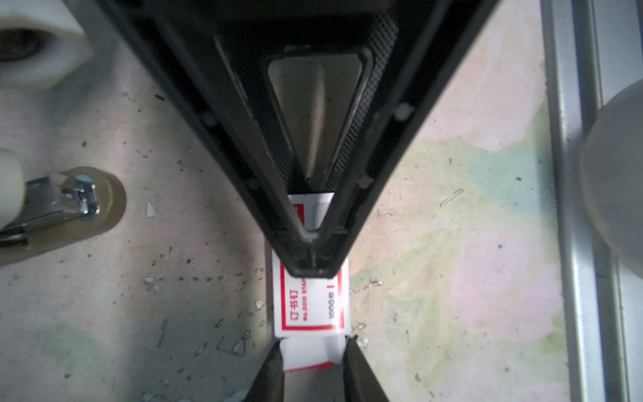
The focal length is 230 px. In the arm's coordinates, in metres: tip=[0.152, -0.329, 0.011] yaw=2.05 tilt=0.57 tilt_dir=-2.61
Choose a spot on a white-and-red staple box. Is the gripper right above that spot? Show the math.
White-and-red staple box: pixel (310, 302)
Where the gripper would land: (311, 349)
Gap right in the image ≈ 0.000 m
Gap up in the image ≈ 0.019 m
Image right, in the arm's axes = (cos(yaw), sin(yaw)) = (cos(2.05), sin(2.05)) = (-0.461, 0.887)
Image up, in the arm's axes = (-sin(yaw), cos(yaw)) = (-0.887, -0.461)
Move = gap right × image right + gap up × image up = 0.000 × (-0.461, 0.887) + 0.019 × (-0.887, -0.461) = (-0.017, -0.009) m
Goal = tip + move = (0.152, -0.329) + (-0.017, -0.009) = (0.135, -0.338) m
Distance to move = √((-0.017)² + (-0.009)²) = 0.019 m
Lined up (within 0.02 m)? 0.019 < 0.02, so yes
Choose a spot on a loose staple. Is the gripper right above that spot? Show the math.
Loose staple: pixel (452, 198)
Where the gripper would land: (311, 349)
Gap right in the image ≈ 0.064 m
Gap up in the image ≈ 0.059 m
Image right, in the arm's axes = (cos(yaw), sin(yaw)) = (cos(2.05), sin(2.05)) = (-0.461, 0.887)
Image up, in the arm's axes = (-sin(yaw), cos(yaw)) = (-0.887, -0.461)
Move = gap right × image right + gap up × image up = 0.064 × (-0.461, 0.887) + 0.059 × (-0.887, -0.461) = (-0.082, 0.030) m
Goal = tip + move = (0.152, -0.329) + (-0.082, 0.030) = (0.070, -0.299) m
Distance to move = √((-0.082)² + 0.030²) = 0.087 m
Lined up (within 0.02 m)? 0.087 ≥ 0.02, so no
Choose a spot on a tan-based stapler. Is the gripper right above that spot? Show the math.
Tan-based stapler: pixel (79, 198)
Where the gripper would land: (311, 349)
Gap right in the image ≈ -0.095 m
Gap up in the image ≈ 0.058 m
Image right, in the arm's axes = (cos(yaw), sin(yaw)) = (cos(2.05), sin(2.05)) = (-0.461, 0.887)
Image up, in the arm's axes = (-sin(yaw), cos(yaw)) = (-0.887, -0.461)
Move = gap right × image right + gap up × image up = -0.095 × (-0.461, 0.887) + 0.058 × (-0.887, -0.461) = (-0.008, -0.111) m
Goal = tip + move = (0.152, -0.329) + (-0.008, -0.111) = (0.144, -0.440) m
Distance to move = √((-0.008)² + (-0.111)²) = 0.111 m
Lined up (within 0.02 m)? 0.111 ≥ 0.02, so no
